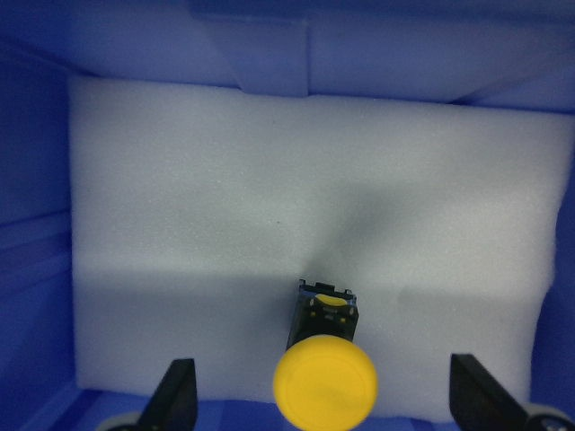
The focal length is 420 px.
If the bin at x=498, y=54 gets towed away from the middle of the image, which side goes first, right or left?
Answer: right
Which side edge of the image, right or left, would the bin at x=498, y=54 reach first if pushed sideways along the shortest route out?
Answer: right
